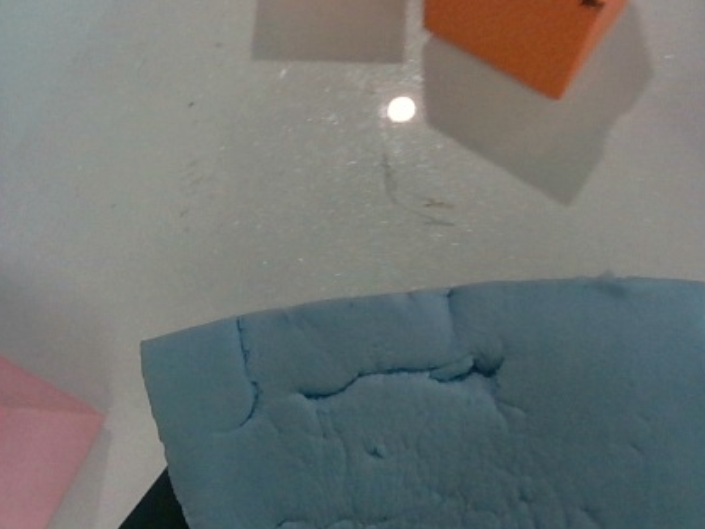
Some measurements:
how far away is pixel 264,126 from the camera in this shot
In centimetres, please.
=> 25.9
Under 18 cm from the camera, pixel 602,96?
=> no
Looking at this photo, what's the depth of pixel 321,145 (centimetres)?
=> 25.5
